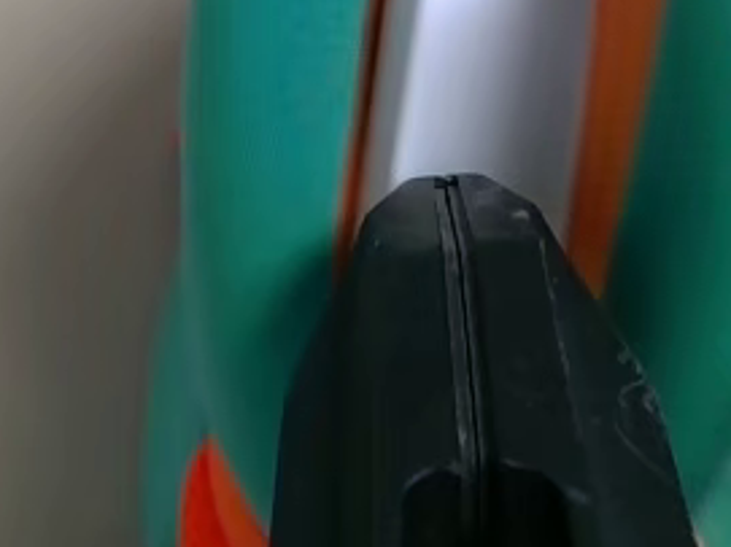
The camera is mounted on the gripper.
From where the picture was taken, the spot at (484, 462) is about 76 millimetres away.
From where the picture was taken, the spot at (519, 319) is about 90 millimetres away.
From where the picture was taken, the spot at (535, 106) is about 113 millimetres away.
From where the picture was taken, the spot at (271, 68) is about 114 millimetres away.
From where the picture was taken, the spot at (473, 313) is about 91 millimetres away.
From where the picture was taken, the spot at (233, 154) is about 118 millimetres away.
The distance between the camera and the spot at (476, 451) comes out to 76 millimetres.
